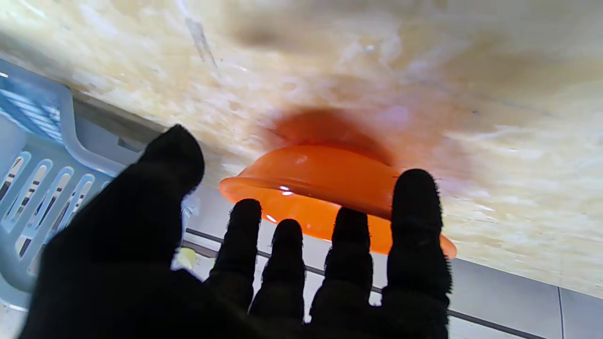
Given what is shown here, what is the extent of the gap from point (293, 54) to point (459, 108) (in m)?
0.084

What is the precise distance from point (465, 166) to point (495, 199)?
60mm

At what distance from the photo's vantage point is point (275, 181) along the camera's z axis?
0.136 meters

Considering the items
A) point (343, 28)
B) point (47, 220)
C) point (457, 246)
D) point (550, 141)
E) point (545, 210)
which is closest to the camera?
point (343, 28)

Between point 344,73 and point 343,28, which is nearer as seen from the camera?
point 343,28

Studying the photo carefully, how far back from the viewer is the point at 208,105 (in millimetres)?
199

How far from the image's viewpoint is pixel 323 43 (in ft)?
0.366

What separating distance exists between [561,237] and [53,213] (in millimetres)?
466

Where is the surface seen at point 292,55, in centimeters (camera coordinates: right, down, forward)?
(0.3, -5.7, 12.3)

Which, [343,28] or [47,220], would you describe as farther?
[47,220]

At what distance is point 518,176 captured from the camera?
0.159 m

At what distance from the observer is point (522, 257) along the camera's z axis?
324 millimetres

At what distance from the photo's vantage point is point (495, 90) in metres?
0.106

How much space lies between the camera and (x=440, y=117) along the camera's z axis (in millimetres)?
131

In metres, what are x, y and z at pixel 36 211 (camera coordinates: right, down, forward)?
(-0.232, 0.034, 0.236)

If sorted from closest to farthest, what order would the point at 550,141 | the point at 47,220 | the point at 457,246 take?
the point at 550,141 < the point at 47,220 < the point at 457,246

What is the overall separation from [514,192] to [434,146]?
78 millimetres

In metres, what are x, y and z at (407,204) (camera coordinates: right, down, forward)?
(0.045, 0.011, 0.097)

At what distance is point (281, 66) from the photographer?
13.3 cm

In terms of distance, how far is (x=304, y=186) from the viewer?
0.128m

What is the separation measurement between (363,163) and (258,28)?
0.279 feet

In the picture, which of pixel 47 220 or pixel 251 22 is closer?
pixel 251 22

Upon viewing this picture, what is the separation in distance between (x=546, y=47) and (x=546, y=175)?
0.102 meters
